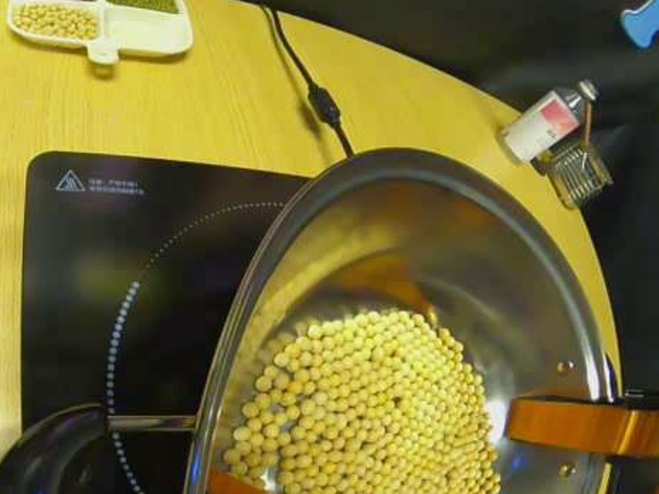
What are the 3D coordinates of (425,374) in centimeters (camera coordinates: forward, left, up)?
(24.4, -5.9, -7.6)

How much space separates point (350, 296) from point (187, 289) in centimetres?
8.2

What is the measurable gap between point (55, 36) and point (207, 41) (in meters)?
0.144

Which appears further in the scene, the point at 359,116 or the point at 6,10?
the point at 359,116

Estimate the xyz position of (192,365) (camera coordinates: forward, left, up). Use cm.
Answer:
(18.1, 5.6, -5.8)

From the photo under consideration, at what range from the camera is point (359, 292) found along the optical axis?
0.232 meters

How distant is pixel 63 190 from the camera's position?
179mm

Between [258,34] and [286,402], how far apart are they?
15.53 inches

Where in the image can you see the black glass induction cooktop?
(104, 242)

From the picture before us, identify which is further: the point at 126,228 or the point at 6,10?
the point at 6,10

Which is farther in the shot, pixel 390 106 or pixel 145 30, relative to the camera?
pixel 390 106

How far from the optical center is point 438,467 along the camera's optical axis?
0.729 ft

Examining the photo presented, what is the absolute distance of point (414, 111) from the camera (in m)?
0.513

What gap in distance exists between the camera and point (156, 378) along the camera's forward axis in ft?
0.555

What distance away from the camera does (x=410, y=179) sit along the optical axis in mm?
185

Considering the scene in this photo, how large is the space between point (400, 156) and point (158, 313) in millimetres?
126

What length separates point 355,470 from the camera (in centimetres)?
19.4

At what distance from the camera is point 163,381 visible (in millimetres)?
170
